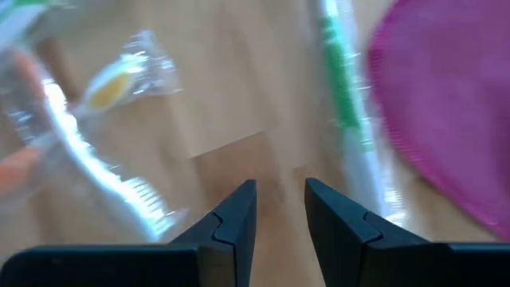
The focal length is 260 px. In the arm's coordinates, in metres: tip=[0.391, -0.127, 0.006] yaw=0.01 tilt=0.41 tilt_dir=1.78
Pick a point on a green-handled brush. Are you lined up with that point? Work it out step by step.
Green-handled brush: at (343, 119)
Going straight down, the gripper lands at: (285, 183)
Offset right in the picture ≈ 0.026 m
Offset up in the picture ≈ 0.029 m
Picture right, in the arm's axes = (cos(yaw), sin(yaw)) = (cos(0.01), sin(0.01)) = (1.000, 0.010)
Picture up, in the arm's axes = (-sin(yaw), cos(yaw)) = (-0.010, 1.000)
Move = offset right * picture right + offset up * picture up = 0.026 * (1.000, 0.010) + 0.029 * (-0.010, 1.000) = (0.026, 0.029) m
Goal = tip + move = (0.391, -0.127) + (0.026, 0.029) = (0.417, -0.098) m
Distance to move = sqrt(0.026^2 + 0.029^2) = 0.039 m
Lined up (within 0.02 m)? 0.039 >= 0.02, so no
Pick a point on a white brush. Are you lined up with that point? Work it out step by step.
White brush: at (88, 167)
Going straight down, the gripper lands at: (285, 183)
Offset right in the picture ≈ -0.086 m
Offset up in the picture ≈ 0.008 m
Picture right, in the arm's axes = (cos(yaw), sin(yaw)) = (cos(0.01), sin(0.01)) = (1.000, 0.010)
Picture up, in the arm's axes = (-sin(yaw), cos(yaw)) = (-0.010, 1.000)
Move = offset right * picture right + offset up * picture up = -0.086 * (1.000, 0.010) + 0.008 * (-0.010, 1.000) = (-0.086, 0.007) m
Goal = tip + move = (0.391, -0.127) + (-0.086, 0.007) = (0.305, -0.120) m
Distance to move = sqrt((-0.086)^2 + 0.007^2) = 0.086 m
Lined up (within 0.02 m)? 0.086 >= 0.02, so no
